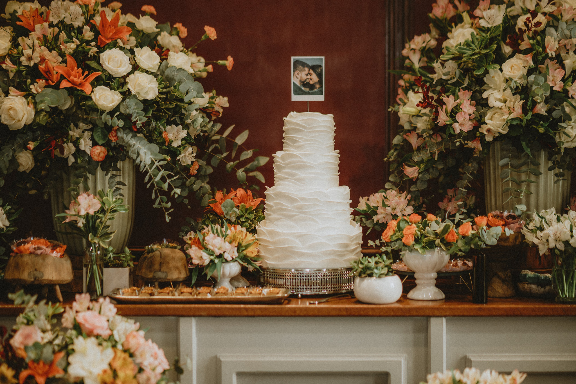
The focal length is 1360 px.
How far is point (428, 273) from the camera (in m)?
3.515
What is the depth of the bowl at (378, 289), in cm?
319.0
